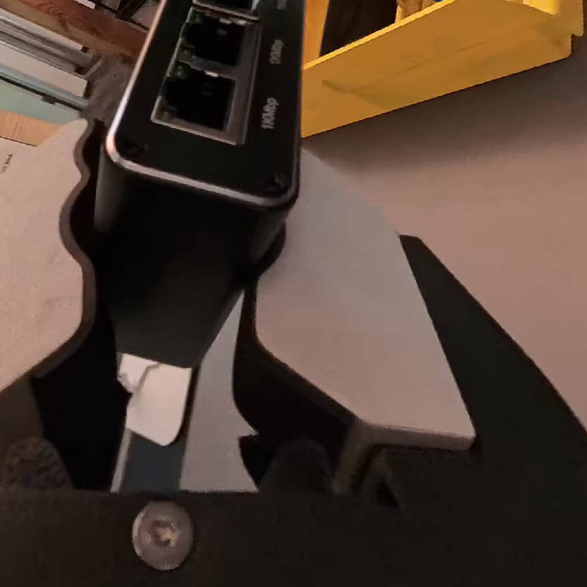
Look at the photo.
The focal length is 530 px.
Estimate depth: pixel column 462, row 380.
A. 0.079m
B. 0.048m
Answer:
A. 0.079m
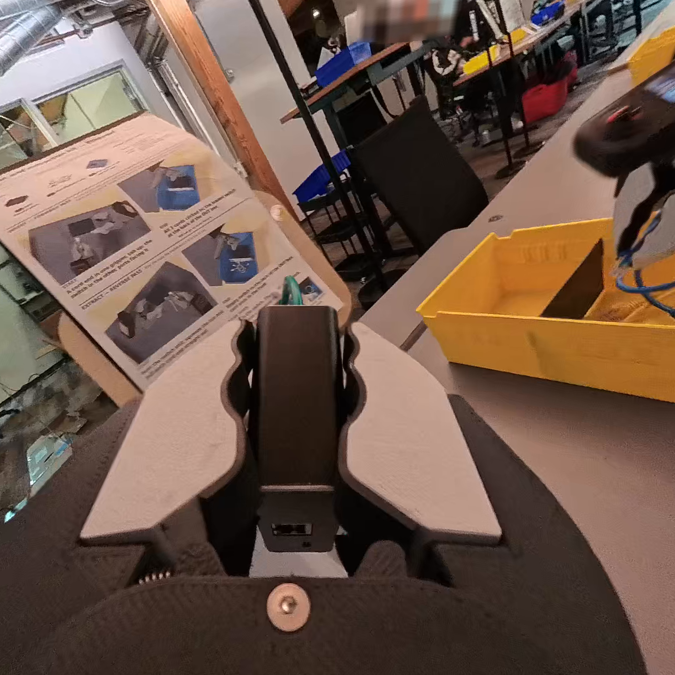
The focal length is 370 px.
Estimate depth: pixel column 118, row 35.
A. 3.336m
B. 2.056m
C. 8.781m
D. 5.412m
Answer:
A. 3.336m
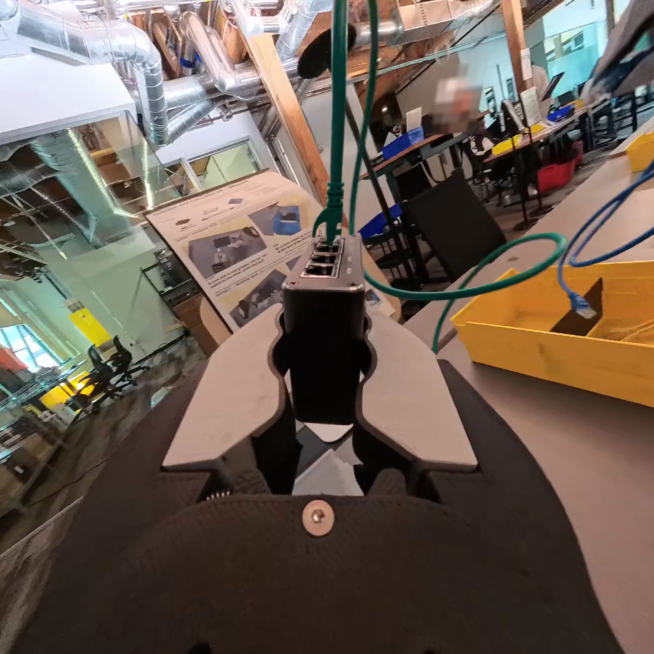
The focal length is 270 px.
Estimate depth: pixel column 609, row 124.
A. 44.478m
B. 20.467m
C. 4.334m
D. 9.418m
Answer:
C. 4.334m
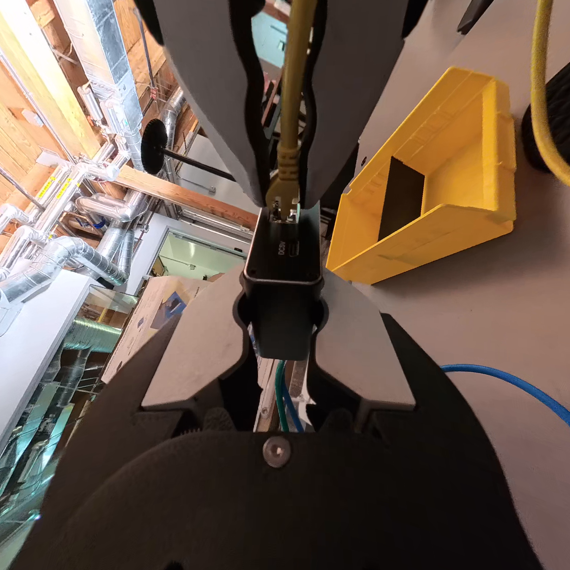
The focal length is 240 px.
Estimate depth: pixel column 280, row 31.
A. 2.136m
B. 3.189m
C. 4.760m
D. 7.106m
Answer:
C. 4.760m
